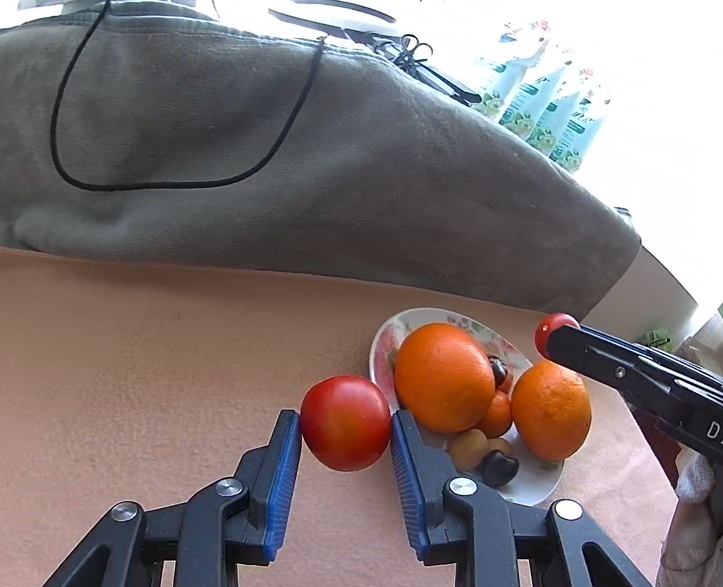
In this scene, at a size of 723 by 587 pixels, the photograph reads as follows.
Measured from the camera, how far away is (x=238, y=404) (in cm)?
19.3

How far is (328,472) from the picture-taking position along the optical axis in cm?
18.1

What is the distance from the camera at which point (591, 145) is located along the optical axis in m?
0.465

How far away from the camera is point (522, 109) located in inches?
17.03

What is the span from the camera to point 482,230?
12.38 inches

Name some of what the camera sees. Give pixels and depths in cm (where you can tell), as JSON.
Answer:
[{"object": "red tomato", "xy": [346, 423], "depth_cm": 10.3}, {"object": "peach cloth", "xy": [94, 378], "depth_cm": 16.0}, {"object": "folded grey blanket", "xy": [238, 148], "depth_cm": 20.9}, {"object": "floral plate", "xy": [382, 344], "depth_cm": 24.2}, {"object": "black cable", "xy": [53, 128]}]

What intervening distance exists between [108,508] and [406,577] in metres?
0.158

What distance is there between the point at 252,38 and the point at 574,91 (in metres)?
0.490

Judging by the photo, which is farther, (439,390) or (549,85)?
(549,85)

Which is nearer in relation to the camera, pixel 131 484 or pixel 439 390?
pixel 131 484

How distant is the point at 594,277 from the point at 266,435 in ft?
1.493

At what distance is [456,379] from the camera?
7.78 inches

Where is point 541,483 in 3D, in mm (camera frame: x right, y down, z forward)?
(127, 128, 196)

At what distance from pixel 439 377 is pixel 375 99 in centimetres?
18.6

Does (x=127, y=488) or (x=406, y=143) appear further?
(x=406, y=143)

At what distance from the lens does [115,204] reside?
202 mm

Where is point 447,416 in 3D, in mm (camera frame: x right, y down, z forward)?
(52, 72, 197)

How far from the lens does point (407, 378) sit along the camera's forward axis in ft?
0.698
